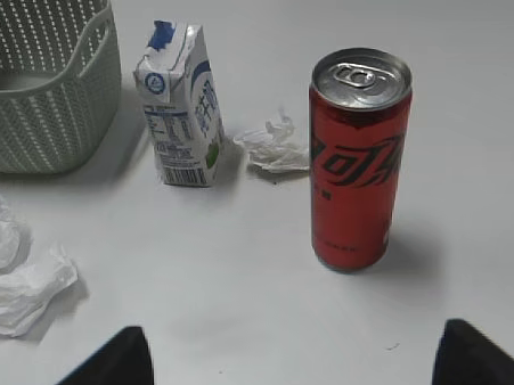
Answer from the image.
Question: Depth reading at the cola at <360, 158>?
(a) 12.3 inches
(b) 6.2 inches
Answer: (a)

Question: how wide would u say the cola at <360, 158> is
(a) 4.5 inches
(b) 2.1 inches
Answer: (b)

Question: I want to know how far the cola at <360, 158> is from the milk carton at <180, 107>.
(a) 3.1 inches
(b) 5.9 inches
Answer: (b)

